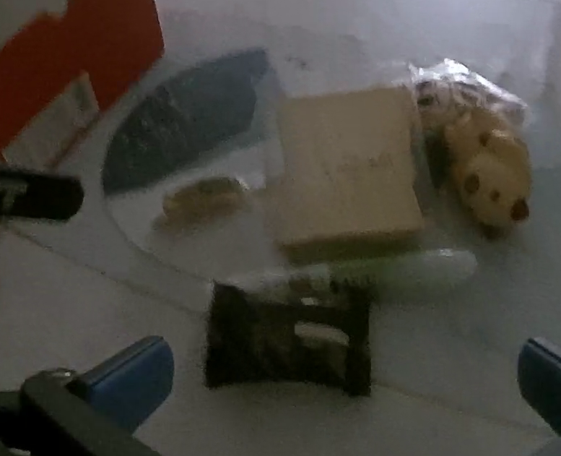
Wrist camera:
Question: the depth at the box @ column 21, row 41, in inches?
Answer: 12.2 in

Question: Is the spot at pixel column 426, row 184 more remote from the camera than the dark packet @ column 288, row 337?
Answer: Yep

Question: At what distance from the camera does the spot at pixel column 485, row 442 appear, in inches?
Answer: 8.8 in

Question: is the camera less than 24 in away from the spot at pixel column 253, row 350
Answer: Yep

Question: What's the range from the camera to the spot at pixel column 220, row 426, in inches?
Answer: 9.7 in

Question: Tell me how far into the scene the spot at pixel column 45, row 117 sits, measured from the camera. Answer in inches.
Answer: 13.9 in

